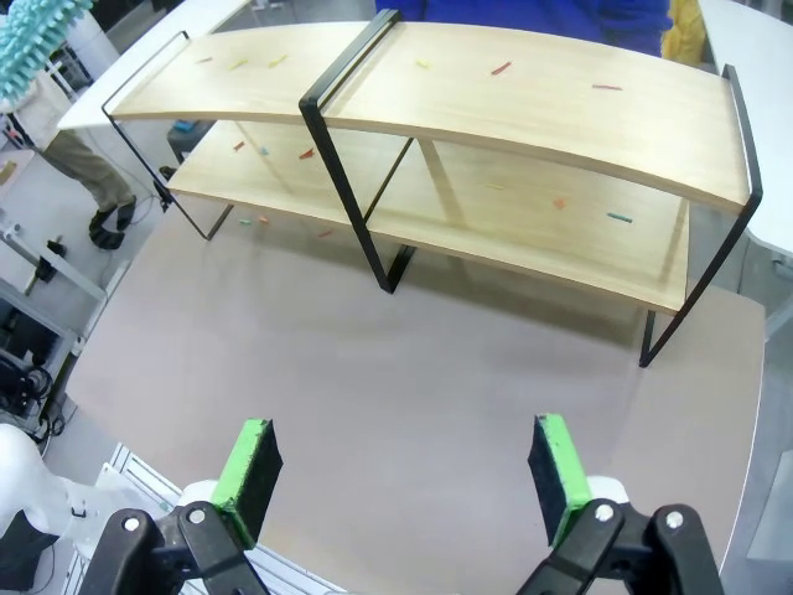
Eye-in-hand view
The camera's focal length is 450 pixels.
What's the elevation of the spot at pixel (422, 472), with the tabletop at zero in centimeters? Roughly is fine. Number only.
0
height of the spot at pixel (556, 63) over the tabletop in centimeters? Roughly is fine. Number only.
34
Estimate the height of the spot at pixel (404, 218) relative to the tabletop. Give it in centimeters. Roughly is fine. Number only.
16
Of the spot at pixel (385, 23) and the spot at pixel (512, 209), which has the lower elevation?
spot at pixel (512, 209)
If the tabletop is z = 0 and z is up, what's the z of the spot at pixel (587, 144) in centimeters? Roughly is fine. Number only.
34
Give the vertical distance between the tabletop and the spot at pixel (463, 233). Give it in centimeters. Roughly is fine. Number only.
16
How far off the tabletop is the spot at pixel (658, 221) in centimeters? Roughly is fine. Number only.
16
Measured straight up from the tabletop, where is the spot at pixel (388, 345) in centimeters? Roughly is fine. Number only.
0
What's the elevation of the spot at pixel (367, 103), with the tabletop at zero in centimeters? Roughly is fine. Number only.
34
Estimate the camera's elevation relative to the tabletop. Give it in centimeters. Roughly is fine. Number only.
59
